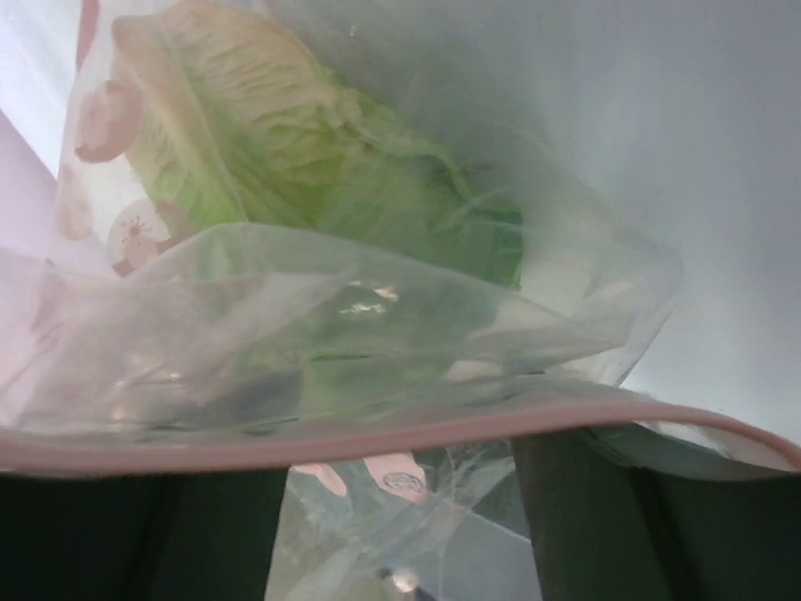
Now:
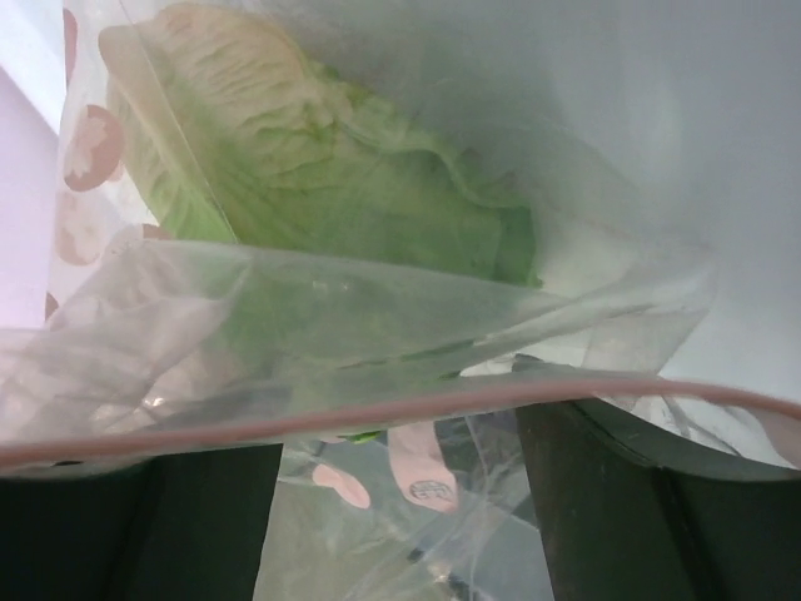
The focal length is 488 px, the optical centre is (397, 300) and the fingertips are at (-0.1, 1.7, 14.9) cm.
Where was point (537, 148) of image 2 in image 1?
[516, 153]
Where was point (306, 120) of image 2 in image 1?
[318, 121]
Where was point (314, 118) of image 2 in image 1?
[326, 119]
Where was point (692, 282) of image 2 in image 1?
[663, 290]
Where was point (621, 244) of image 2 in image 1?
[589, 247]
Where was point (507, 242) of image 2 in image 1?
[499, 244]
